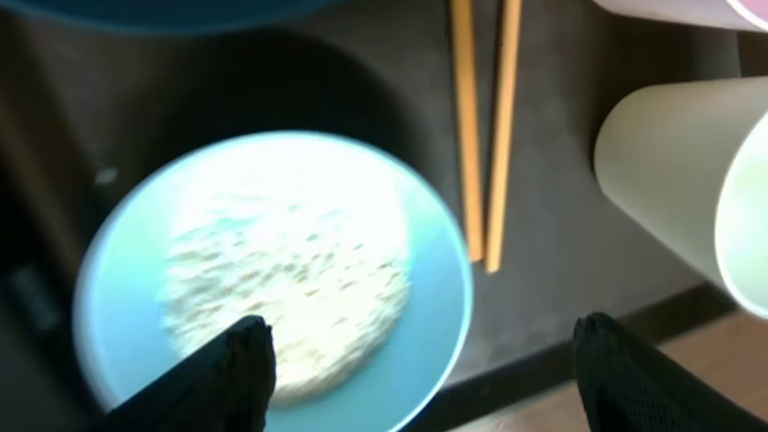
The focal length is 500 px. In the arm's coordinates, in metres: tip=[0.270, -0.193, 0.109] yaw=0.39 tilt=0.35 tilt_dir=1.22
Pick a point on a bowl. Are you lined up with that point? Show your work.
Bowl: pixel (325, 164)
Spot straight below the gripper: (355, 202)
Gap right in the picture ≈ -0.011 m
Gap up in the picture ≈ 0.015 m
Picture right, in the arm's axes = (cos(yaw), sin(yaw)) = (cos(0.39), sin(0.39)) = (0.925, 0.380)
Picture up, in the arm's axes = (-sin(yaw), cos(yaw)) = (-0.380, 0.925)
Move = gap right × picture right + gap up × picture up = -0.011 × (0.925, 0.380) + 0.015 × (-0.380, 0.925) = (-0.016, 0.010) m
Goal = tip + move = (0.270, -0.193) + (-0.016, 0.010) = (0.254, -0.183) m
Length of the move = √((-0.016)² + 0.010²) = 0.019 m
Lined up (within 0.02 m)? 0.019 < 0.02, so yes
